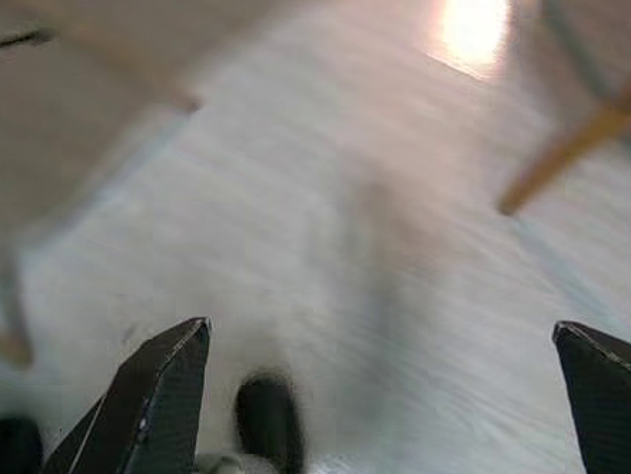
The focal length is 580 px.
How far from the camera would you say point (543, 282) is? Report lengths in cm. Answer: 65.1
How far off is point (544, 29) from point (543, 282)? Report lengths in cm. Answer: 31.0
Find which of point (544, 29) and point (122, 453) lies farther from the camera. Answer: point (544, 29)
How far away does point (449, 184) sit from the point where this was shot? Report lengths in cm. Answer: 67.0
